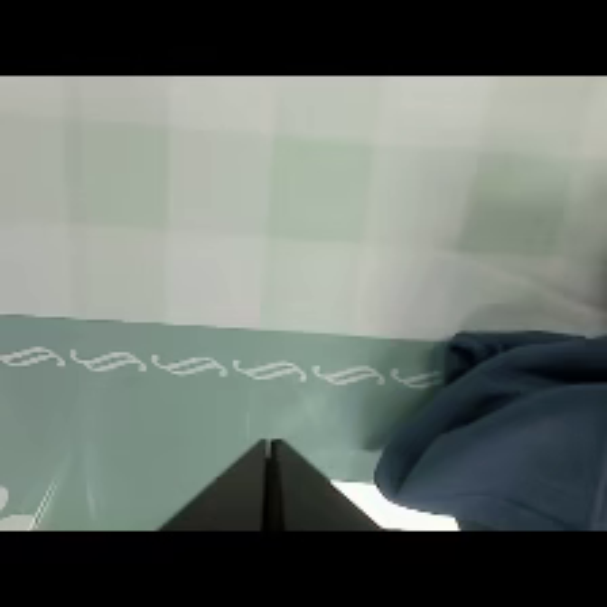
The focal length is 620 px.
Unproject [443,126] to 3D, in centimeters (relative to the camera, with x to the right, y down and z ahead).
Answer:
(7.2, -8.5, 24.9)

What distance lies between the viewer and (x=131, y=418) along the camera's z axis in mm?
297

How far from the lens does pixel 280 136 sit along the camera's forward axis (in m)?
0.25

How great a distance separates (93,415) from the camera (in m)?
0.29

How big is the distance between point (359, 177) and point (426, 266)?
0.05 m

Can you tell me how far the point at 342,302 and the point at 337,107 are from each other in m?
0.08

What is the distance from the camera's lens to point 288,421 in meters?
0.30

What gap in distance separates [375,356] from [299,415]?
0.153ft

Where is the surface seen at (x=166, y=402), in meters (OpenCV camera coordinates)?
(-0.046, 0.031, 0.294)

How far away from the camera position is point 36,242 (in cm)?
26.2

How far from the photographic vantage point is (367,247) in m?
0.27

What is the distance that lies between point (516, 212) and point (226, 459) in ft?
0.57

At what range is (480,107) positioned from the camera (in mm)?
248

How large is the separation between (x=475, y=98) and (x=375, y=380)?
12.8 cm

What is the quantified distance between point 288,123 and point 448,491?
0.17 m

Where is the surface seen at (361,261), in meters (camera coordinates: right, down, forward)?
(0.043, -0.033, 0.270)

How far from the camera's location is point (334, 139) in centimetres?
24.9

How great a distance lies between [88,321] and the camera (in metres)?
0.28
